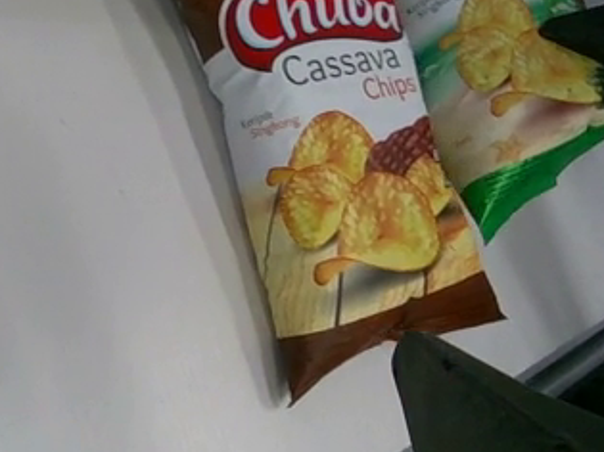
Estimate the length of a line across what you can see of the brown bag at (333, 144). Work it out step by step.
Actual size ~ 12.6 cm
Edge pixels: (235, 174), (426, 116)
Size in pixels = sqrt((426 - 235)**2 + (174 - 116)**2) = 200 px
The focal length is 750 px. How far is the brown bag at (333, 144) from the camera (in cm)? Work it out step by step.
Distance from the camera = focal length * actual size / size in pixels = 750 * 12.6 / 200 = 47.2 cm
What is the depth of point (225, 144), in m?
0.485
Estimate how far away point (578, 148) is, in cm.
49.9
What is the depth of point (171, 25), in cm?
48.9
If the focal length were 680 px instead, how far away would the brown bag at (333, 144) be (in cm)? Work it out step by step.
Distance from the camera = focal length * actual size / size in pixels = 680 * 12.6 / 200 = 42.8 cm
